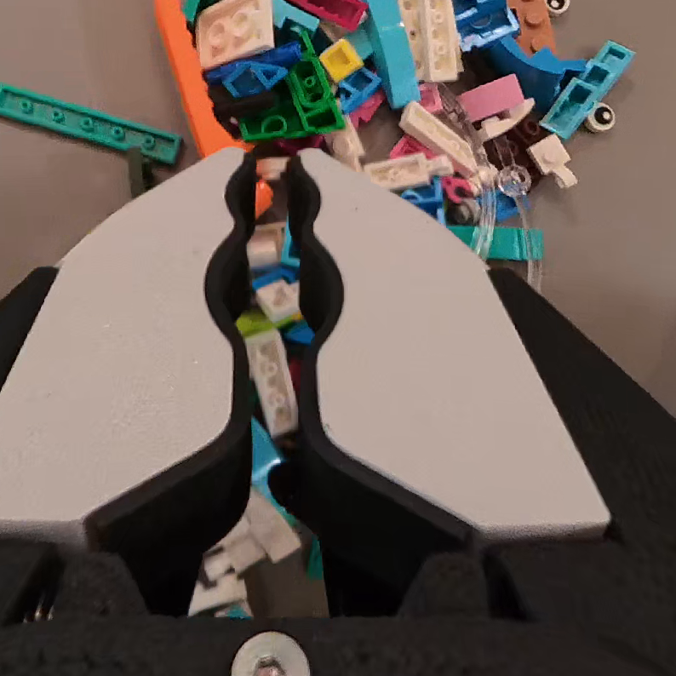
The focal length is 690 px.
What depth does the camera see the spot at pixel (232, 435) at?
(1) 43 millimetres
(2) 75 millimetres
2
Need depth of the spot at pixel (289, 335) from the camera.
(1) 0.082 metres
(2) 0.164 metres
2
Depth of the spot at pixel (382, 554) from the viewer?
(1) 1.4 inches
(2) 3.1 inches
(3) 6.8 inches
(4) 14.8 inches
2
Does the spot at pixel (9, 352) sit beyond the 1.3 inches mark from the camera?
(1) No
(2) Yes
2
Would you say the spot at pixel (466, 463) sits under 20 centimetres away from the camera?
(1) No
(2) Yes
2
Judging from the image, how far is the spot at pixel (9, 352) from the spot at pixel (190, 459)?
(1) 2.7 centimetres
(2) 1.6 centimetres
1
